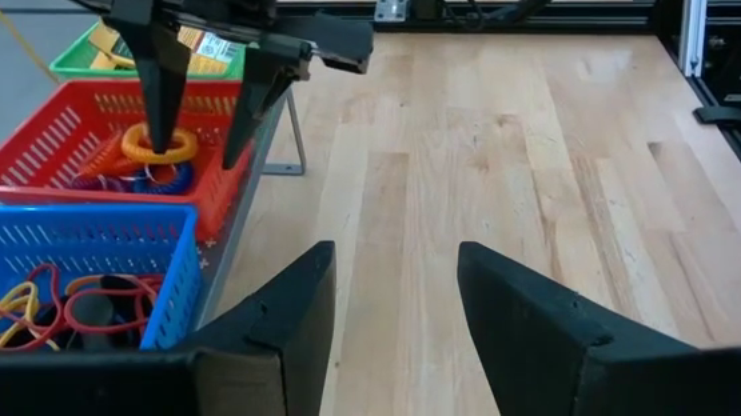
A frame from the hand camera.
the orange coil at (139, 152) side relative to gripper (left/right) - Left.
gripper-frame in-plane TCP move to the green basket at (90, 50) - Left by 9.0 inches; up by 1.4 inches.
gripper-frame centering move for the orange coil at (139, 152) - Left by 6.6 inches; down by 1.2 inches.
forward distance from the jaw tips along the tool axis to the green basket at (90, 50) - 10.5 inches.
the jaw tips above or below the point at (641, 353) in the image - Above.
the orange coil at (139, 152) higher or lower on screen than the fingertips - Higher.
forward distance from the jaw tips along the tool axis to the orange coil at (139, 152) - 7.8 inches.
